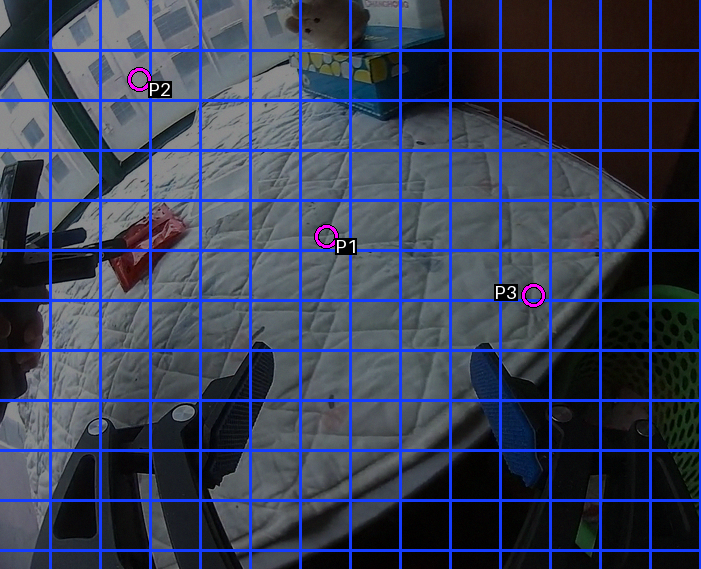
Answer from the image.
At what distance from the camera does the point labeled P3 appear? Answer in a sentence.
I'd say 7.8 in.
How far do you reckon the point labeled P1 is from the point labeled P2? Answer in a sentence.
It's about 24.5 in.
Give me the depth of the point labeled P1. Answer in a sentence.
I'd estimate 11.2 in.
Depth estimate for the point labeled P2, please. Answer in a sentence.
The depth is 19.0 in.
